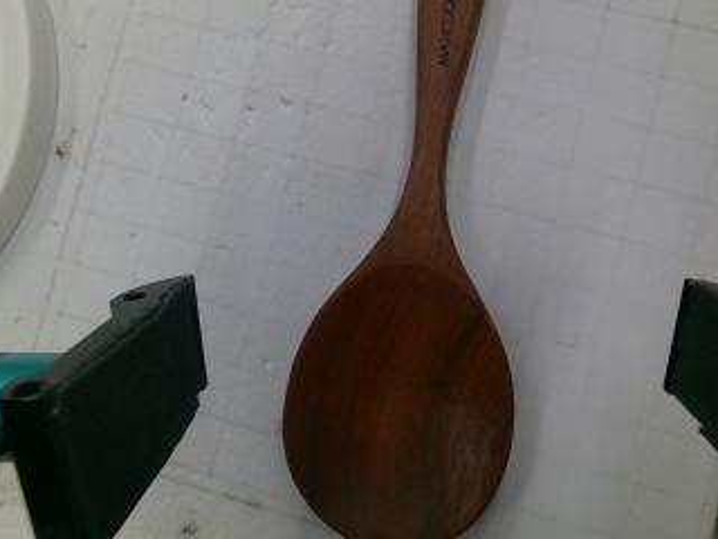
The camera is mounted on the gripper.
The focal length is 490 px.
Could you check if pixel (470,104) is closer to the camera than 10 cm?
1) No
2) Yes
1

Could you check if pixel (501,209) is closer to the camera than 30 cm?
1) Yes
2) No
1

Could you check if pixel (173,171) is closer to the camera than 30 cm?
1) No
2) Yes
2

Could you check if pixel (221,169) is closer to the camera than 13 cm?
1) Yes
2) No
2

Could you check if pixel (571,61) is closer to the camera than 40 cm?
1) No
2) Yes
2

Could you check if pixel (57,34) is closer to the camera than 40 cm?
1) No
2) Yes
2

